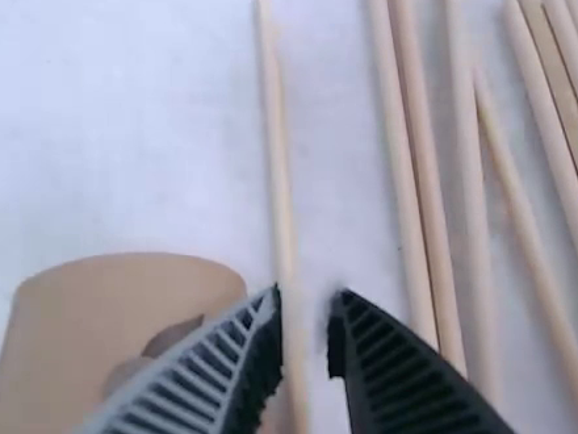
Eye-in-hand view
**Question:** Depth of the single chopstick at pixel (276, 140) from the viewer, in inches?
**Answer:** 7

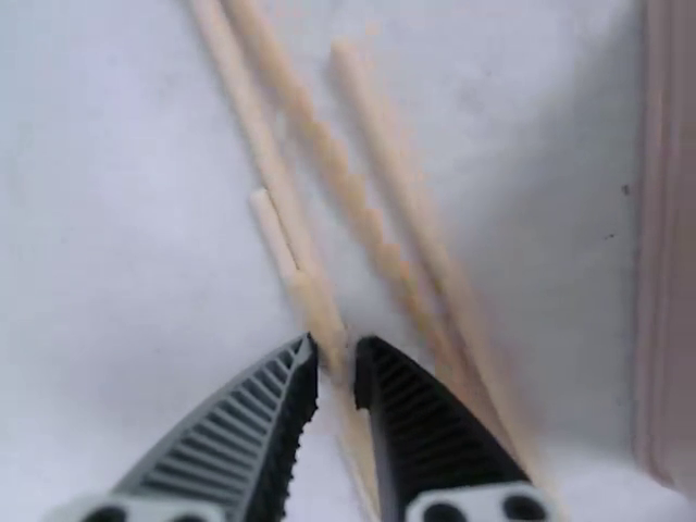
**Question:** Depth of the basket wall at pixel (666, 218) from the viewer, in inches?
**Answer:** 4

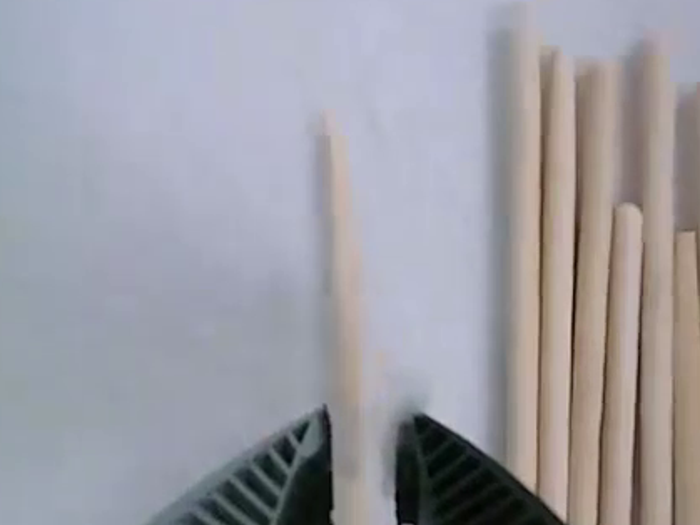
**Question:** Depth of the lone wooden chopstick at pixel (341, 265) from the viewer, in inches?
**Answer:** 6

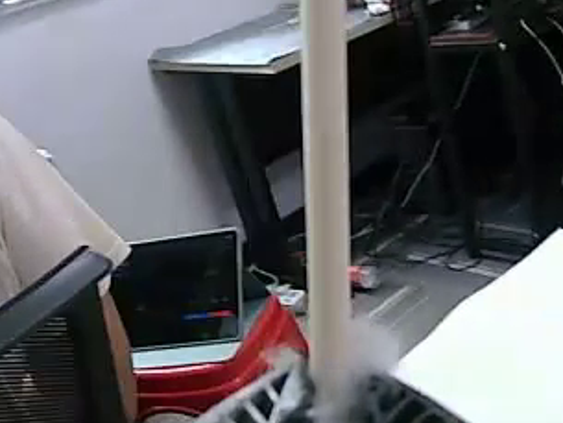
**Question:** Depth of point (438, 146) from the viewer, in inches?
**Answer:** 96

